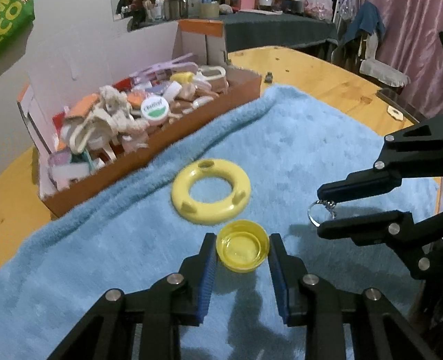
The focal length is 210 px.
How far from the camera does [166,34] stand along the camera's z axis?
0.303 meters

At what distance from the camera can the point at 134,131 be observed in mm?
197

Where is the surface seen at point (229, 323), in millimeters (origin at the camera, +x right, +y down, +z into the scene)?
(3, 96, 119)

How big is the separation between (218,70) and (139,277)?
27.4 centimetres

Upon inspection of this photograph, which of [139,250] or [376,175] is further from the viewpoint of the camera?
[139,250]

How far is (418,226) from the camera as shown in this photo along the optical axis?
0.241 ft

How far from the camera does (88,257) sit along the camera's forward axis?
14.9cm

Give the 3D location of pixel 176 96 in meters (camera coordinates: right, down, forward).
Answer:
(-0.054, -0.097, 0.228)

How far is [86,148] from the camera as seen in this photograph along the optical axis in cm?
18.8

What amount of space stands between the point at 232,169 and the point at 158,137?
0.246 feet

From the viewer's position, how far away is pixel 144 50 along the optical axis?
301mm

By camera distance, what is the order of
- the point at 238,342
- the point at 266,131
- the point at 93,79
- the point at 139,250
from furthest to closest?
1. the point at 93,79
2. the point at 266,131
3. the point at 139,250
4. the point at 238,342

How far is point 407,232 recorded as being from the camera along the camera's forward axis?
0.250 ft

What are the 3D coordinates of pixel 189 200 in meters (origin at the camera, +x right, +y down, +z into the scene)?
(-0.027, 0.017, 0.177)

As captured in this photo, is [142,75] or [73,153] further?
[142,75]

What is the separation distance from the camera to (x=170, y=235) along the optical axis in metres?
0.164

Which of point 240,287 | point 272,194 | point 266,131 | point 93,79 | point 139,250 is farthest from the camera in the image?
point 93,79

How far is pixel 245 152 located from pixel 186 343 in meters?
0.185

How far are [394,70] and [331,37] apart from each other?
98.0 centimetres

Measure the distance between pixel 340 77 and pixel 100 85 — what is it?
49.6cm

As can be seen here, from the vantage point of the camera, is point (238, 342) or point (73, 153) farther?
point (73, 153)

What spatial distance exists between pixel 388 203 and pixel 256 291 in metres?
0.164

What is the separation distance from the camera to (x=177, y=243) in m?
0.160
